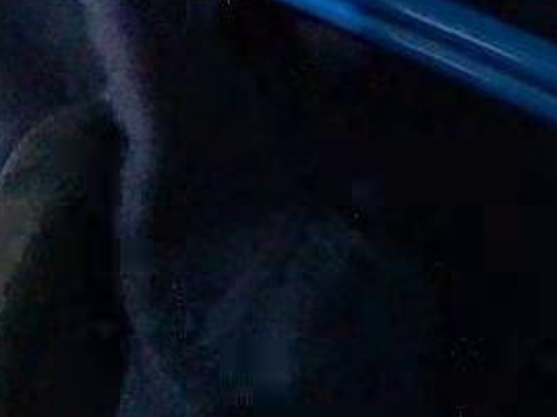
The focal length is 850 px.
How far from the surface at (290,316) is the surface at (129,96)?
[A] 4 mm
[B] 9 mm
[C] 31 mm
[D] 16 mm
C
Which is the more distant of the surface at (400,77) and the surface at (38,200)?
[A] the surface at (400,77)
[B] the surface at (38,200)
A
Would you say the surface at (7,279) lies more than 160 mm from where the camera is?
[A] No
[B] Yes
A
